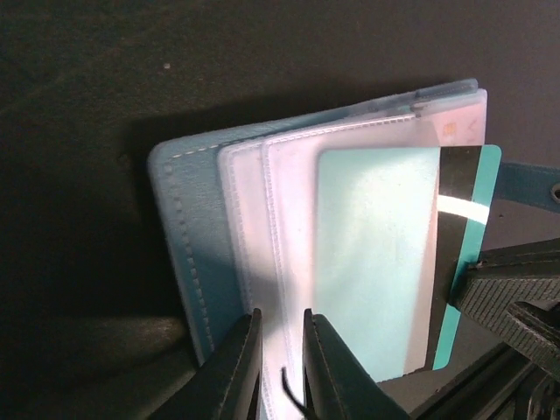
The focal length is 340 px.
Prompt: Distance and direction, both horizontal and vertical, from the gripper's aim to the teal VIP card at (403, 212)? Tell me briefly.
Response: Adjust 3.6 centimetres to the right and 2.8 centimetres up.

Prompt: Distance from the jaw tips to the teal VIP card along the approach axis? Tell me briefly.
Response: The teal VIP card: 2.0 centimetres.

